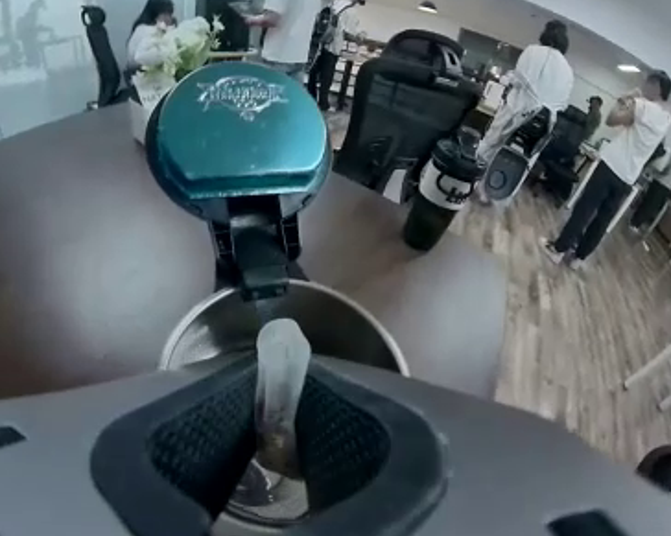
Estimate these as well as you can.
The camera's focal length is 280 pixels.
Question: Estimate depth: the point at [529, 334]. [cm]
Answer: 155.8

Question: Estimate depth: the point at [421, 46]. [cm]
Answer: 70.4

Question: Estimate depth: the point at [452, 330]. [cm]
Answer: 40.4

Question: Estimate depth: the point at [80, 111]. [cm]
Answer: 176.0

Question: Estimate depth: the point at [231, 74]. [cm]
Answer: 10.3

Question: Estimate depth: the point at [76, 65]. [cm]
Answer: 146.1

